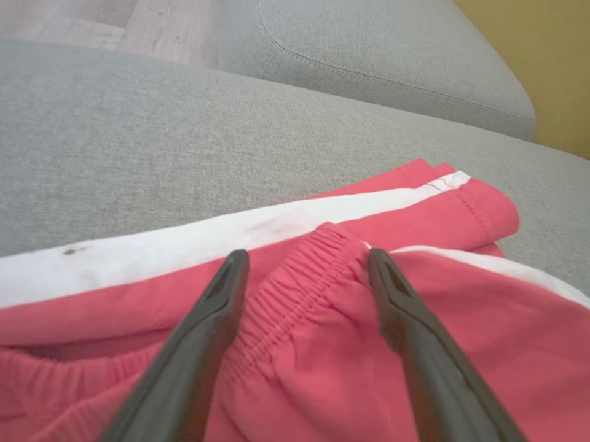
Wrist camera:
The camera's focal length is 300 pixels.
whether the spot at pixel (262, 38) is farther from the viewer than the spot at pixel (5, 166)
True or false?
True.
Q: distance between the spot at pixel (447, 345) and the spot at pixel (5, 166)?
About 18.9cm.
Distance of the spot at pixel (47, 143) from the lens?
About 15.1cm.
how far is it the spot at pixel (281, 151) to the spot at pixel (313, 108)
About 7.0cm.
the depth at the spot at pixel (447, 345)?
About 6.7cm.
I'd like the distance from the camera to the spot at pixel (281, 151).
About 19.9cm.
